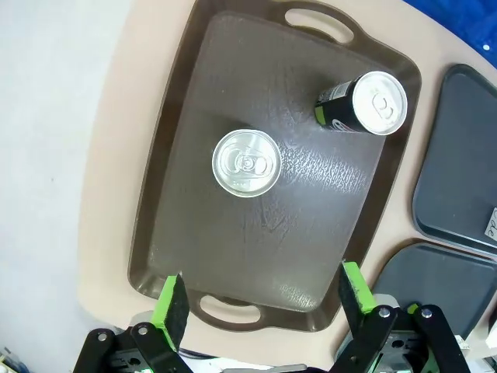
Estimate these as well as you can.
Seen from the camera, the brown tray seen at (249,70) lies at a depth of 30.1 centimeters.
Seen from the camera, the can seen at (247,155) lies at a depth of 20.7 centimeters.
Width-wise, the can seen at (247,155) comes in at 5.1 centimeters.
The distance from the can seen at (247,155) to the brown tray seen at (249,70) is 14.6 centimeters.
